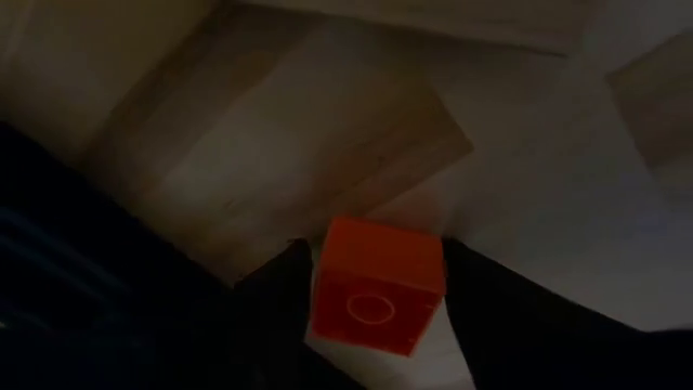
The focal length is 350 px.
<question>How far would the fingers have to move in a straight line to touch the small orange-red block? Don't use digits.</question>
<answer>two centimetres</answer>
